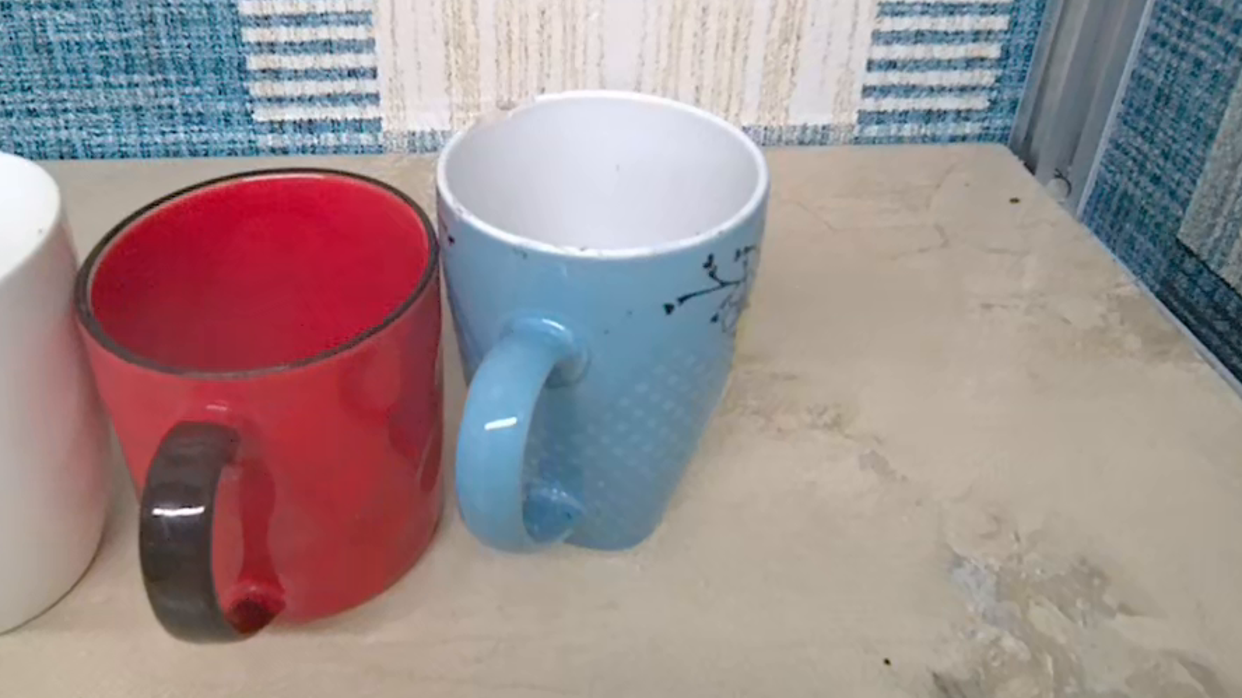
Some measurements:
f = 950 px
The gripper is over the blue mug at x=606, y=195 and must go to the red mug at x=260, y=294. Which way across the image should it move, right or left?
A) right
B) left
B
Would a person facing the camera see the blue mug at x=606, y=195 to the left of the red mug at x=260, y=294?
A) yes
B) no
A
